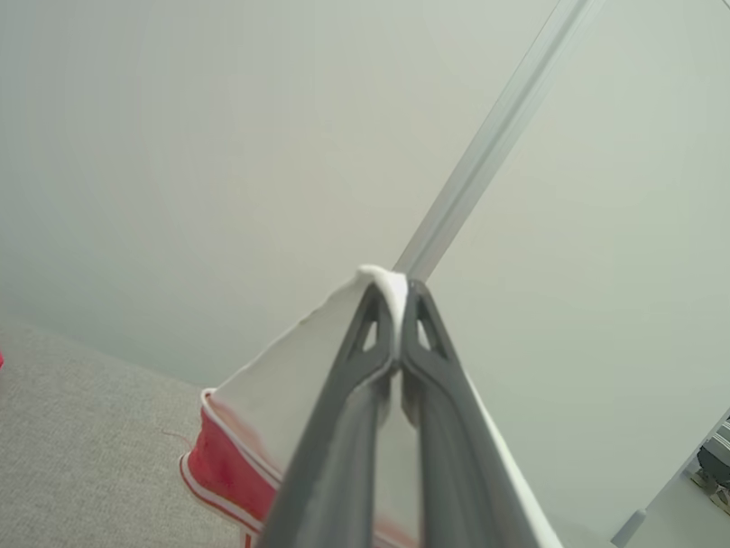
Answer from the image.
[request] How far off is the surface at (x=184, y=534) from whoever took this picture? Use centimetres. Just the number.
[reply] 29.2
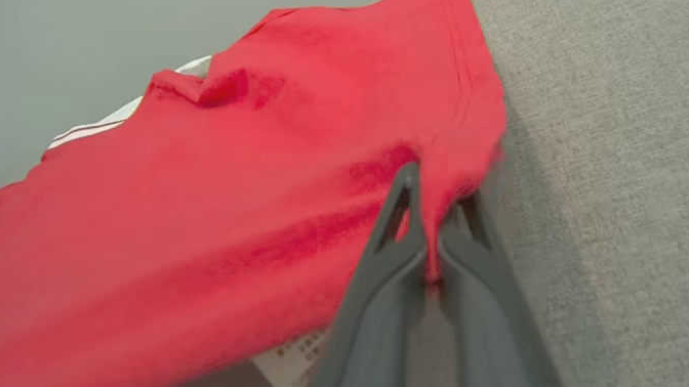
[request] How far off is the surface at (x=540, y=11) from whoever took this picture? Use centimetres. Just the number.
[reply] 24.9
